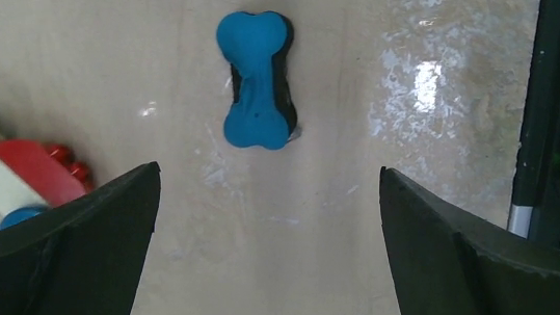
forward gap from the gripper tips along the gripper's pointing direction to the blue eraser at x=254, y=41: 3.1 inches
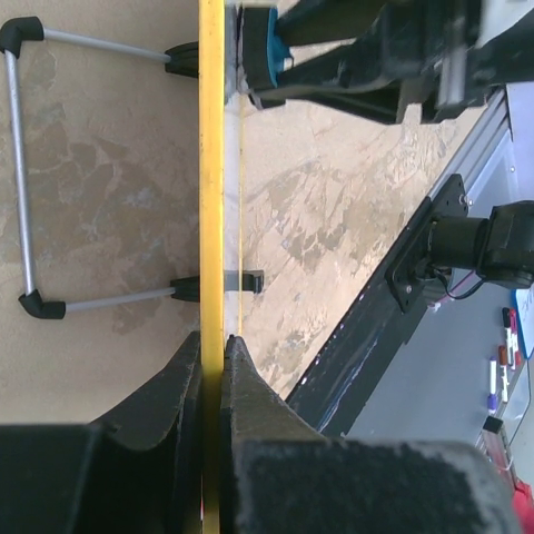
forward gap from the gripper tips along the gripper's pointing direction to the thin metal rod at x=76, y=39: 6.8 inches
